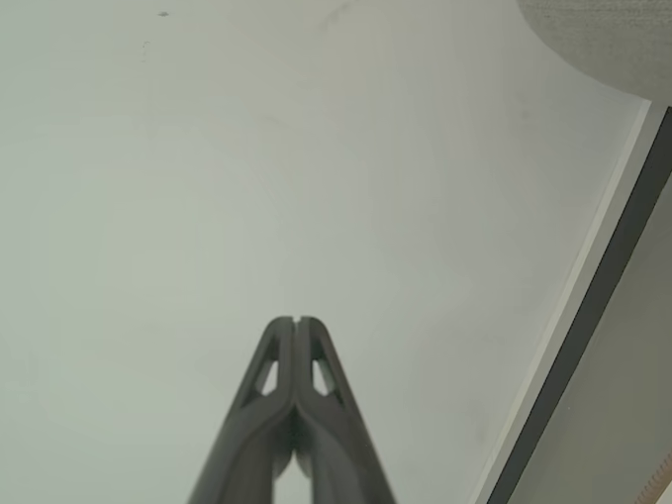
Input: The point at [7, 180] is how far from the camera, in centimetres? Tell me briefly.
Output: About 51.0cm.
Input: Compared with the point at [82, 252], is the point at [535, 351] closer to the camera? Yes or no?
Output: No
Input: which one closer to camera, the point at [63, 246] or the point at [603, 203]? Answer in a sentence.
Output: It's the point at [63, 246].
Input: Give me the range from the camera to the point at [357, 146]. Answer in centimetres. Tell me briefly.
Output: Looks like 55.6cm.
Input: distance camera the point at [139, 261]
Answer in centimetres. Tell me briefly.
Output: Depth: 57.0cm.
